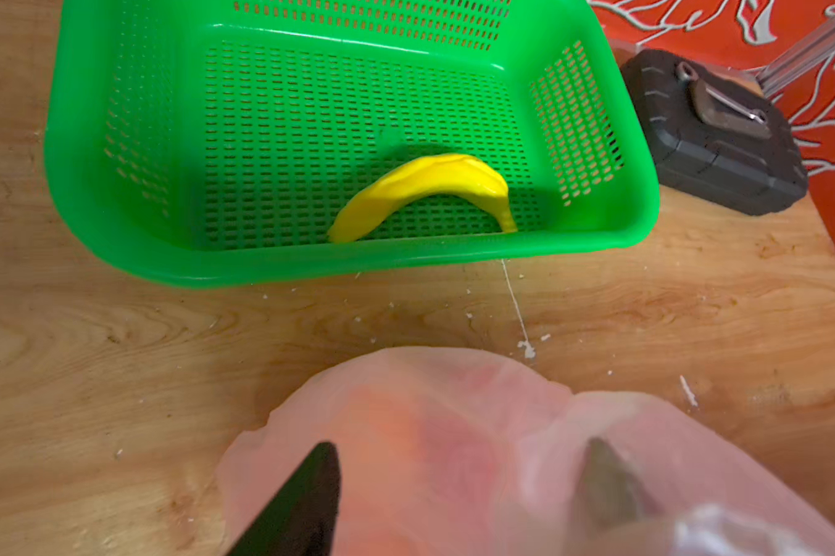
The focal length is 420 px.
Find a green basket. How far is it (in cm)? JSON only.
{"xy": [297, 42], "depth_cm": 35.9}
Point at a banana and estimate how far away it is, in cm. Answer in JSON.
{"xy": [458, 175], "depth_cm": 33.4}
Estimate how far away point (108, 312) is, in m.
0.245
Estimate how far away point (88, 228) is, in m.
0.175
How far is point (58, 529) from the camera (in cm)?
20.6
